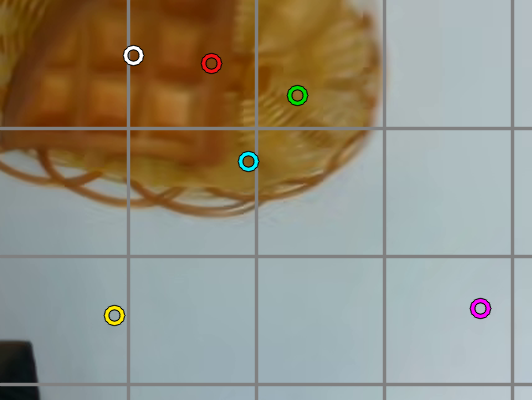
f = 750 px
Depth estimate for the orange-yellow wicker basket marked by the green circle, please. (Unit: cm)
31.6
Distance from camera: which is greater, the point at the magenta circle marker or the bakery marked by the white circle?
point at the magenta circle marker
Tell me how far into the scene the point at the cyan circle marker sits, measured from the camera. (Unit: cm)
31.8
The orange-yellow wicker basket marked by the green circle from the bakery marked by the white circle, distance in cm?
7.4
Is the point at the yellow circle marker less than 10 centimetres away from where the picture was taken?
No
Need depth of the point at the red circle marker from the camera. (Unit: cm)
27.5
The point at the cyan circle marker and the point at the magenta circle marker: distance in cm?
12.4
